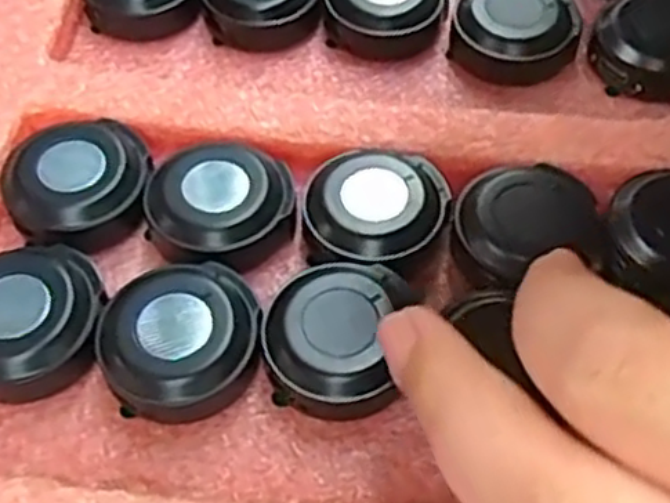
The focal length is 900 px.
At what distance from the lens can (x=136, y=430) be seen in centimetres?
17.1

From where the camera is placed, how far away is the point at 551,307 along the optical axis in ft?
0.410

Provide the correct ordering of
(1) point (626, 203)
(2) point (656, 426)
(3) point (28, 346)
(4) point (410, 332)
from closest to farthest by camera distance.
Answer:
(2) point (656, 426)
(4) point (410, 332)
(3) point (28, 346)
(1) point (626, 203)

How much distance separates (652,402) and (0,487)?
0.105 meters

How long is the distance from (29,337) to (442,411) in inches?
3.18

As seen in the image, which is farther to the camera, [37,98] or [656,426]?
[37,98]

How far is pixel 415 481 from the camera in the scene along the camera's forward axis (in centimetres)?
16.5

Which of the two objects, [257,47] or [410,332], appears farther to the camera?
[257,47]

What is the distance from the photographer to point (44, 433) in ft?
0.565

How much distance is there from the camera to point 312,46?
0.750 feet

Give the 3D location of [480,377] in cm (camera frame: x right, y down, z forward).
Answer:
(2.2, 1.9, 13.3)

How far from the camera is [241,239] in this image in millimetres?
186

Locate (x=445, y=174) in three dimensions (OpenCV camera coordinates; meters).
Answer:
(0.024, -0.016, 0.194)

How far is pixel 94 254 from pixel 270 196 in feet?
0.129

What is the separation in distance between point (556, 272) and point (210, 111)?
0.097 meters

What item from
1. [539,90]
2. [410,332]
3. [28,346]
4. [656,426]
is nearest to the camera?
[656,426]

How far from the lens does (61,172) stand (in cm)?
19.2

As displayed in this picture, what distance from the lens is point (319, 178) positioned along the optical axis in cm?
19.3

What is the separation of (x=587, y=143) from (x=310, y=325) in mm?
75

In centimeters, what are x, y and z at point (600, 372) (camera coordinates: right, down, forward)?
(3.3, 1.5, 11.1)

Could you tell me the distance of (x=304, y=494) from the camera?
6.47 inches

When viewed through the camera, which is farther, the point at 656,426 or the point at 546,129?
the point at 546,129
